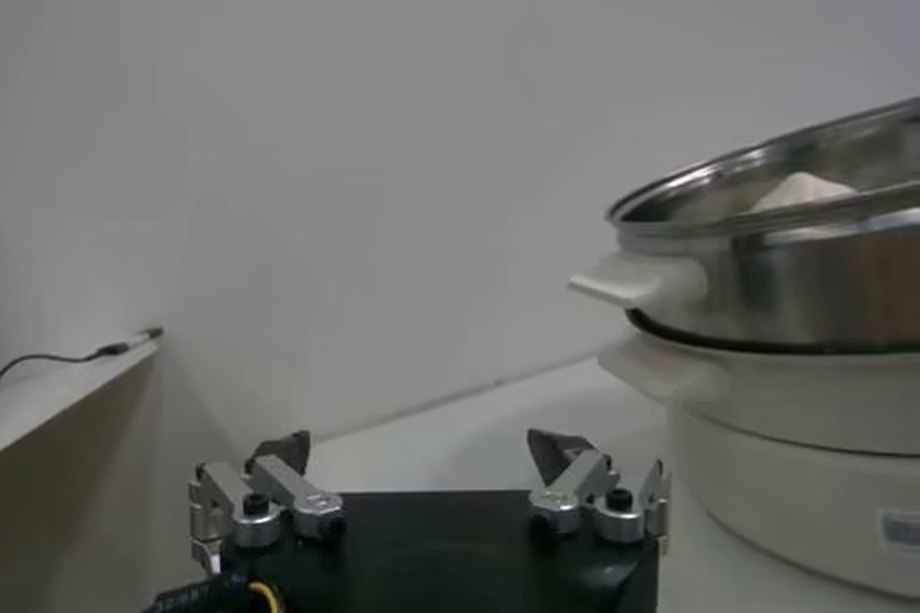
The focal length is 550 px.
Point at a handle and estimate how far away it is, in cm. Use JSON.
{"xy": [670, 375], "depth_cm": 30.7}
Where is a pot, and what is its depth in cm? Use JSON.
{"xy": [792, 277], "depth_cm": 24.5}
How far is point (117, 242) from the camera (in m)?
0.70
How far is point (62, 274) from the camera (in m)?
0.71
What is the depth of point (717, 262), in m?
0.27
